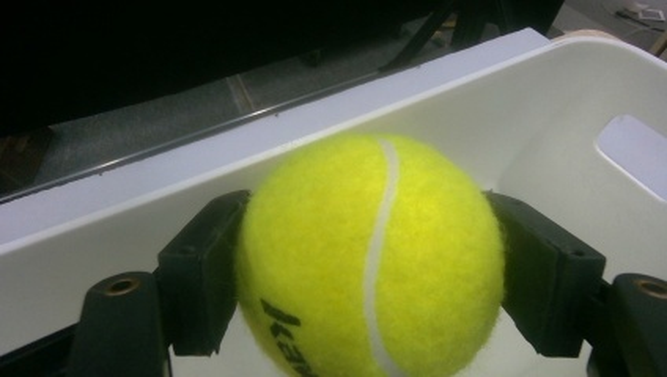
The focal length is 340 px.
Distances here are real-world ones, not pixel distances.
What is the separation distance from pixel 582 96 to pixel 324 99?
0.521ft

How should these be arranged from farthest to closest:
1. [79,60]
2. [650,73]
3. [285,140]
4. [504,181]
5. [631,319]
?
[79,60] > [285,140] > [504,181] > [650,73] > [631,319]

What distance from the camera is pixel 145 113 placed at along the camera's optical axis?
121.2 cm

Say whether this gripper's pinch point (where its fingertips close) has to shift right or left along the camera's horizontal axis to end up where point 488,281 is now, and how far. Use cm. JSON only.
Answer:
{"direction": "right", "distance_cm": 2.5}

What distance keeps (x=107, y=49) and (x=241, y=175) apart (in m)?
1.021

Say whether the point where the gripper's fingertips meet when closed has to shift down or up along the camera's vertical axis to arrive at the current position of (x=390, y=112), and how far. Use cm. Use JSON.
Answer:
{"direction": "up", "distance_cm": 3.3}

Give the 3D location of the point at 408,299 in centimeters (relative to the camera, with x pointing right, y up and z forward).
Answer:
(1.4, -2.1, 6.5)

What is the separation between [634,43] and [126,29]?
1.863m

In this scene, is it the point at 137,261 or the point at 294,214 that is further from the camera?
the point at 137,261

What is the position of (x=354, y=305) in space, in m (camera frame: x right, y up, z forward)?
(0.004, -0.022, 0.065)

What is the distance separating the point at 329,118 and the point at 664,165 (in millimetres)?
220

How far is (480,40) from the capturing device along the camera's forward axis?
52.32 inches

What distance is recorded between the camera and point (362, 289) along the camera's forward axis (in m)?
0.065

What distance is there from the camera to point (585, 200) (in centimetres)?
16.6

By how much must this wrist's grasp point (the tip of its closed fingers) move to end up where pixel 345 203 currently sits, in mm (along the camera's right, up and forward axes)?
(-6, 3, -44)

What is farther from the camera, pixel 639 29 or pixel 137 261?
pixel 639 29

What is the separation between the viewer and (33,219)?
20.3 centimetres

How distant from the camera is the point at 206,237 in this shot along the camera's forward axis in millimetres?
71

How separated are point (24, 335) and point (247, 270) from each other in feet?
0.309

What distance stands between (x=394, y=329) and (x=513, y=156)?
15.3cm

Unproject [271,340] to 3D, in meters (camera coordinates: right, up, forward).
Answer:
(-0.013, -0.033, 0.073)

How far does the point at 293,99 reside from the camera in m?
1.233

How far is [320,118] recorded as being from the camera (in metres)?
0.244

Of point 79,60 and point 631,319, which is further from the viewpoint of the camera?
point 79,60

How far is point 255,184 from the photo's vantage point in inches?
3.74

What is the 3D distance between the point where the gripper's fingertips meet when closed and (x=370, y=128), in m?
0.028

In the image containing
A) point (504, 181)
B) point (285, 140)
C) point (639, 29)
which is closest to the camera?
point (504, 181)
